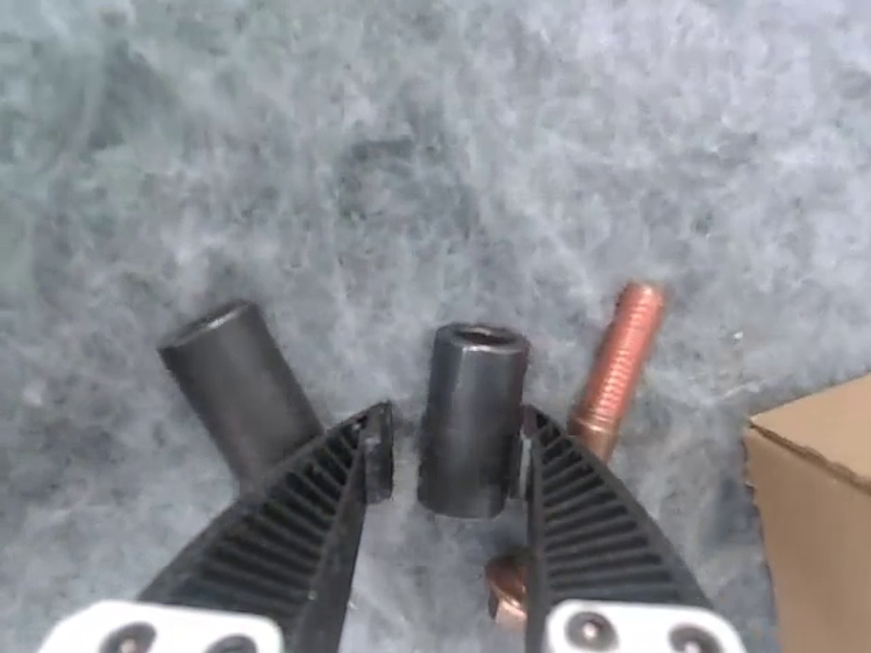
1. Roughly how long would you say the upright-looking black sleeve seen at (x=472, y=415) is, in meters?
0.04 m
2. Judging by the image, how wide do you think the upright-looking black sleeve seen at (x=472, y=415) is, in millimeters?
20 mm
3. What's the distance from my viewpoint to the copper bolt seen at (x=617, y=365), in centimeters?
13 cm
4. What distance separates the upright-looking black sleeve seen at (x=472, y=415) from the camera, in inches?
5 in
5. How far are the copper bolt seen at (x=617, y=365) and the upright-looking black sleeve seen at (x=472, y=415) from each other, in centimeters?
3 cm
